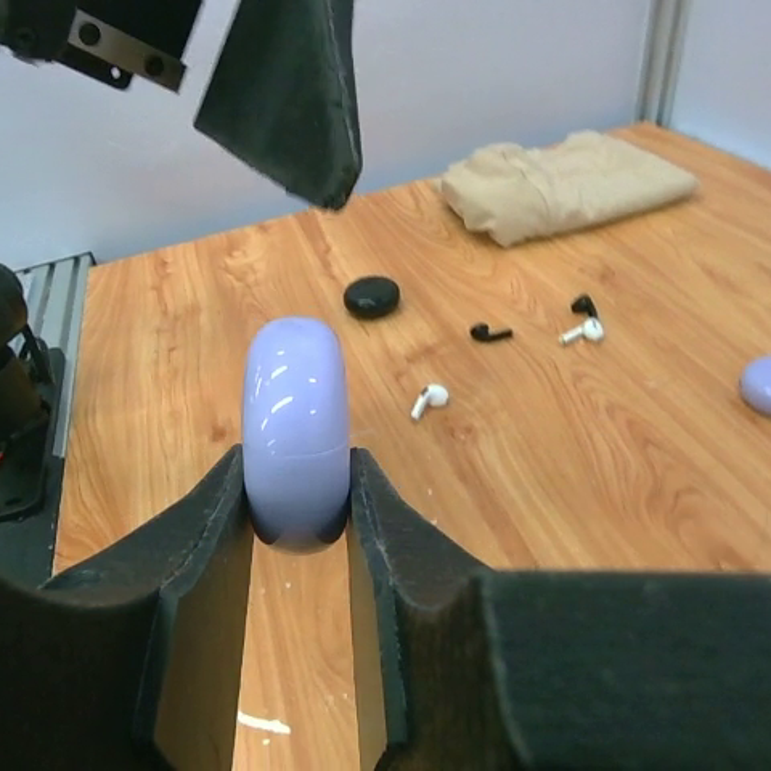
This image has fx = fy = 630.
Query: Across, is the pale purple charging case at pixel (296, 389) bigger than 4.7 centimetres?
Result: nope
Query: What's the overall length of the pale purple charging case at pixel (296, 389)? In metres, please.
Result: 0.046 metres
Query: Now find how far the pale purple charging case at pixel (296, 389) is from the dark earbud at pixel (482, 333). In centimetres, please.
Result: 39.8 centimetres
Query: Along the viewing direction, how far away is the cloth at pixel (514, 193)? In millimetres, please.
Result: 578 millimetres
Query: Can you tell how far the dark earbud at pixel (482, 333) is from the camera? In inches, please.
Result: 19.3 inches
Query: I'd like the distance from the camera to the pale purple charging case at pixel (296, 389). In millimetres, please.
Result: 115 millimetres
